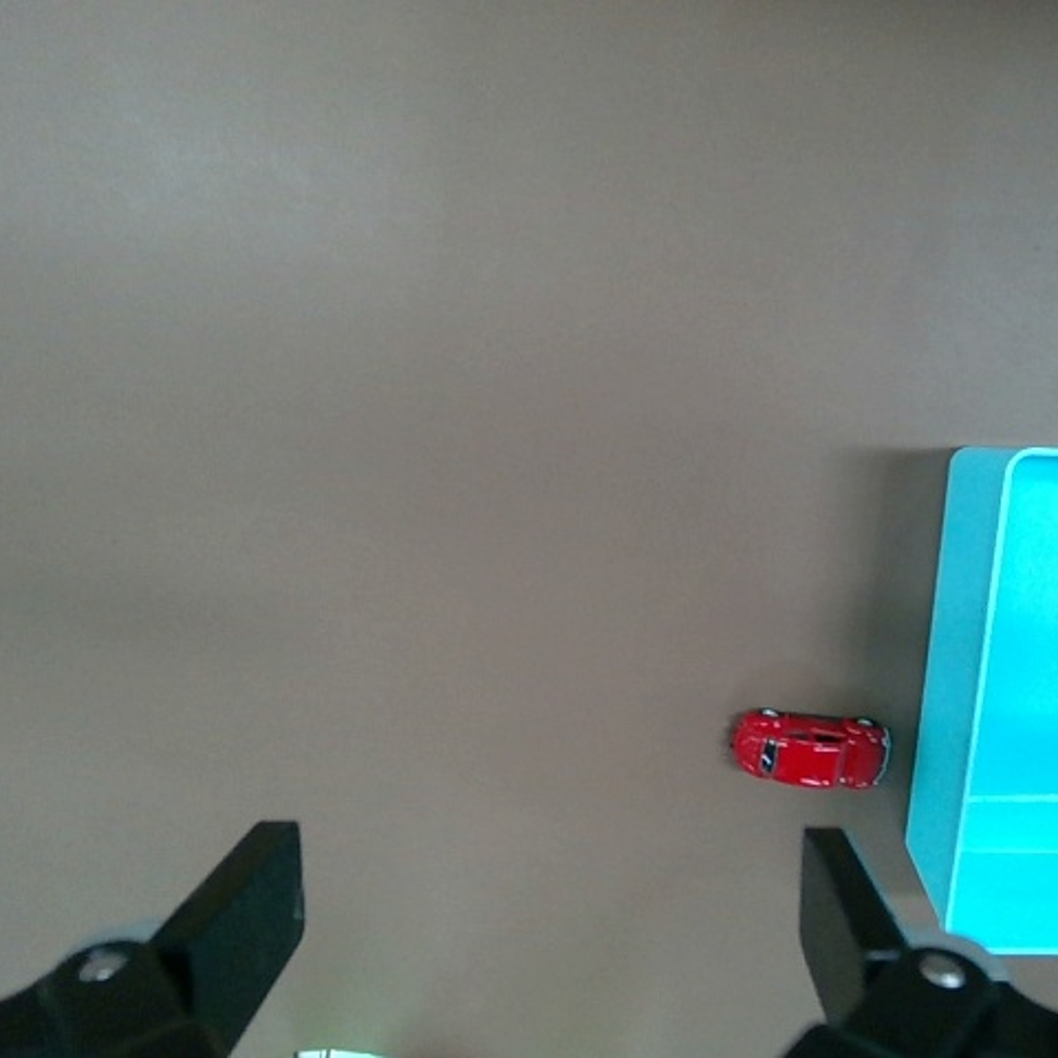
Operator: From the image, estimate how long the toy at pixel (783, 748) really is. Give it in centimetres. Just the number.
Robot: 11.1
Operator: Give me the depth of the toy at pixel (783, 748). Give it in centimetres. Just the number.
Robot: 57.8
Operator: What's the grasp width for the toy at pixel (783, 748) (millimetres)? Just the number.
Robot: 47
